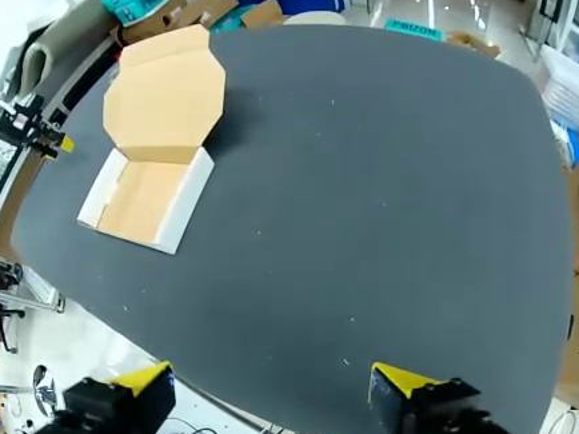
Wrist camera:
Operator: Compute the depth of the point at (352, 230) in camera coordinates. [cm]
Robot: Maybe 30.7 cm.
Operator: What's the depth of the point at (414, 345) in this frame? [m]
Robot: That's 0.241 m.
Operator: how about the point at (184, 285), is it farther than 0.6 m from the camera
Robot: no
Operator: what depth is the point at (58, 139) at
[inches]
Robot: The camera is 15.9 in from the point at (58, 139).
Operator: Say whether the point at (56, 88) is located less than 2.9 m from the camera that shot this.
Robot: yes
